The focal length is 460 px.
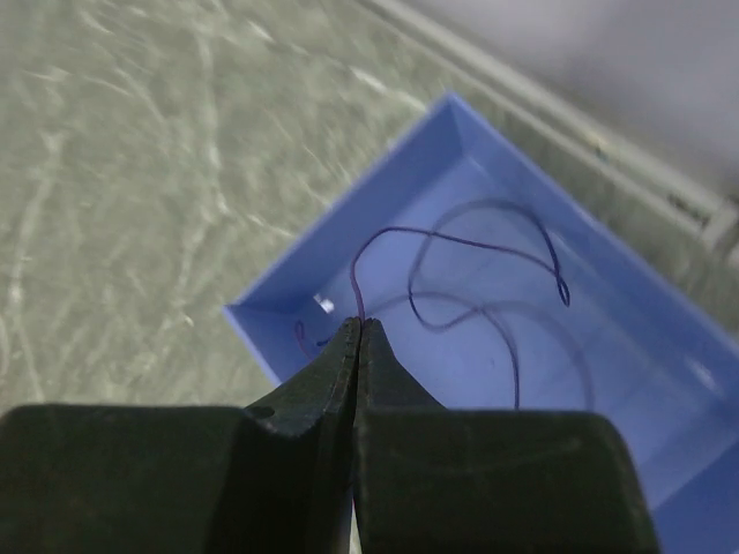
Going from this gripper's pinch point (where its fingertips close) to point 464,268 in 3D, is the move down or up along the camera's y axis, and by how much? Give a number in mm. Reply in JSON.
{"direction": "up", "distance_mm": 22}

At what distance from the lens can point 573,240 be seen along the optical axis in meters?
0.251

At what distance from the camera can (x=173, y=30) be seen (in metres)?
0.389

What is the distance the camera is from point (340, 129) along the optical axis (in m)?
0.328

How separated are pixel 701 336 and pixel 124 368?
0.373m

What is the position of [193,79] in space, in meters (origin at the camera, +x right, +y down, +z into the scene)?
(-0.154, -0.163, 0.374)

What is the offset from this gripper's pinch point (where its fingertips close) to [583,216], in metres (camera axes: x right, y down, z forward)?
(0.098, -0.045, 0.054)

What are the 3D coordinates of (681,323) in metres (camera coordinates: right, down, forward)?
(0.139, 0.023, 0.206)

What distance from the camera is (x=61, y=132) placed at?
40.8cm

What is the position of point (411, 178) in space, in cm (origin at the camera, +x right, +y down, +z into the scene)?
(2.0, -5.7, 26.9)

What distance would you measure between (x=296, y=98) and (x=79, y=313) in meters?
0.249

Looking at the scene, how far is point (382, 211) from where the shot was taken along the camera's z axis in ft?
0.919

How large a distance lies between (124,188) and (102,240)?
0.047m

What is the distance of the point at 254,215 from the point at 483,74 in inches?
7.58

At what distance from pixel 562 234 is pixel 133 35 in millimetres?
403

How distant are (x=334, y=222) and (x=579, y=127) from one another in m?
0.181

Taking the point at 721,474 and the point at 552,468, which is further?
the point at 721,474

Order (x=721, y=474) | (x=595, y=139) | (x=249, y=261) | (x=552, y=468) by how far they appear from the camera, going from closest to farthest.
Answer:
(x=552, y=468)
(x=721, y=474)
(x=595, y=139)
(x=249, y=261)

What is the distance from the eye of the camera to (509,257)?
27.6 cm

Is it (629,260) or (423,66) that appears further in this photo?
(423,66)

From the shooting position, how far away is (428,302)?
285mm

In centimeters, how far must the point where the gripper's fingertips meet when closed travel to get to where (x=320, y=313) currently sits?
15.8

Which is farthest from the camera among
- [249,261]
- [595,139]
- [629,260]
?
[249,261]

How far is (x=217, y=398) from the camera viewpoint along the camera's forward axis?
1.055 ft

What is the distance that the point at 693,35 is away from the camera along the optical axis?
0.224m

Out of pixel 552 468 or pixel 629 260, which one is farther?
pixel 629 260

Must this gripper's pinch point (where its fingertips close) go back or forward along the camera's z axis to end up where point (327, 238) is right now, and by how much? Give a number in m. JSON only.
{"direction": "forward", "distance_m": 0.109}
